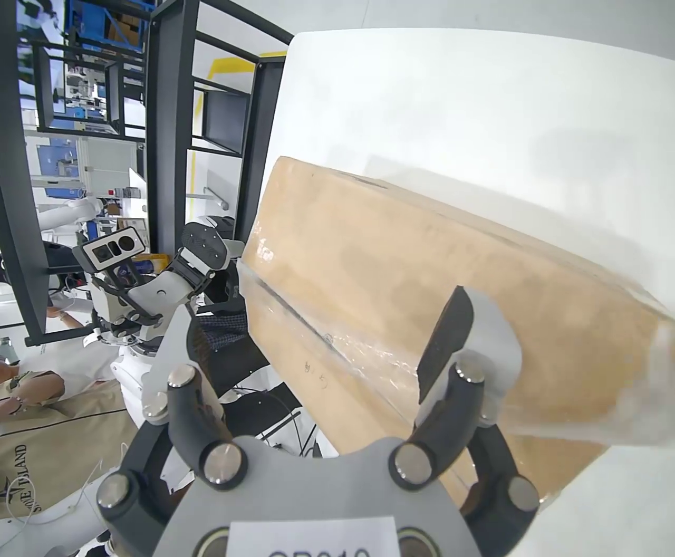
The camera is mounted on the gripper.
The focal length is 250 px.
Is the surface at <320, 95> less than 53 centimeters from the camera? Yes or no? yes
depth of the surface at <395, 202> 16.7 centimeters
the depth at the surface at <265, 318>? 31.3 centimeters
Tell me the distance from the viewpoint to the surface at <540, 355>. 11.7 centimeters
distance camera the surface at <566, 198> 21.4 centimeters
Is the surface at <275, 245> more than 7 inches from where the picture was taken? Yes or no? yes
